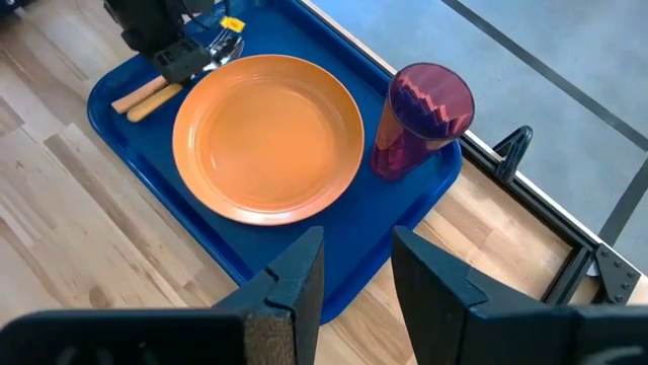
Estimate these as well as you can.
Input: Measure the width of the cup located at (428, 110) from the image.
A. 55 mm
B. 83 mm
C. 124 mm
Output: B.
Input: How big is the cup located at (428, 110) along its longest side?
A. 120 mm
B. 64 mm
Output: A.
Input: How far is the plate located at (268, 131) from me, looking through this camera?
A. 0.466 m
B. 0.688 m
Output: A.
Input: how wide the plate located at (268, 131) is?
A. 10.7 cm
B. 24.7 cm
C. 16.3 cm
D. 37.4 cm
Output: B.
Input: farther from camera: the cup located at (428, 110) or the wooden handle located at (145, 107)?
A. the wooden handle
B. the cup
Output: A.
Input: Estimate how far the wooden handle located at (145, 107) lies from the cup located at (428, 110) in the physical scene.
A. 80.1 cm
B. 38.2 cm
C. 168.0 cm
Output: B.
